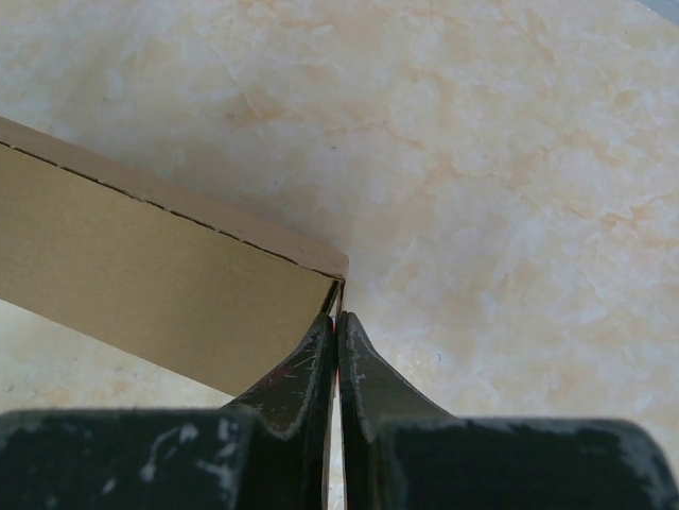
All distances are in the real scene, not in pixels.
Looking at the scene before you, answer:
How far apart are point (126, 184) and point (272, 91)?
0.21 m

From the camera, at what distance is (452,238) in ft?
1.22

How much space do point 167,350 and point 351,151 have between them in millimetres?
239

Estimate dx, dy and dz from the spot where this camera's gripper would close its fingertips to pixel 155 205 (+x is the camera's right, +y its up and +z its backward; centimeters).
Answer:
(-7.0, 4.0, -2.8)

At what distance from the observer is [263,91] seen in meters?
0.37

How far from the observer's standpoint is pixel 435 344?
1.204 feet

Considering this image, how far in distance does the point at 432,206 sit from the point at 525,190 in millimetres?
79

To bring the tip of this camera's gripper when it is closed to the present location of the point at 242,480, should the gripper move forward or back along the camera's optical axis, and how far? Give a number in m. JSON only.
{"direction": "back", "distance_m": 0.116}

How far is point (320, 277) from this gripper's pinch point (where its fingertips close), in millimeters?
28

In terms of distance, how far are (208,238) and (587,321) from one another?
326mm

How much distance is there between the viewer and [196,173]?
36.9 cm

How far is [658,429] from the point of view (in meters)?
0.37

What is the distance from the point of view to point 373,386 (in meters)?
0.09

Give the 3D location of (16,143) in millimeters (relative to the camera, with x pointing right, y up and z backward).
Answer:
(-129, 44, -184)

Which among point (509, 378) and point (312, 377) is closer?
point (312, 377)

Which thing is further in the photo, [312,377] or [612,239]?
[612,239]

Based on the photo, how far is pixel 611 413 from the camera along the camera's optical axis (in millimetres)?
368

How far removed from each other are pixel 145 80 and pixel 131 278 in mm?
254

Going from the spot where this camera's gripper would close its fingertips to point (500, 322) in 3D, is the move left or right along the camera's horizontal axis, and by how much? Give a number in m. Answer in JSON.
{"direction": "right", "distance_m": 0.131}

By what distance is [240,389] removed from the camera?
18.1 centimetres

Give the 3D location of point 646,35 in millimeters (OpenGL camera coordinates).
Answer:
(263, 187, -383)

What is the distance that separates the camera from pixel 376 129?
374 mm

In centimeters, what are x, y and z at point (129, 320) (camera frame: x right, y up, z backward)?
(-8.3, -2.6, -18.2)

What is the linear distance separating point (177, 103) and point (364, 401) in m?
0.35
